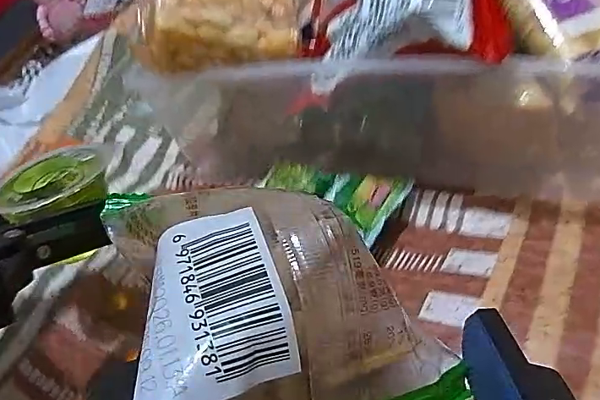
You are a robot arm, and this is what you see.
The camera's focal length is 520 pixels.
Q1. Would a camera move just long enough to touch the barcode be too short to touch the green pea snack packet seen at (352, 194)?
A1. yes

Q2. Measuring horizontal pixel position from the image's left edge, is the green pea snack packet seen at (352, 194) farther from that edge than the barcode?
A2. yes

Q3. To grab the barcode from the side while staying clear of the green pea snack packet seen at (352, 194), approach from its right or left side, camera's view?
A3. left

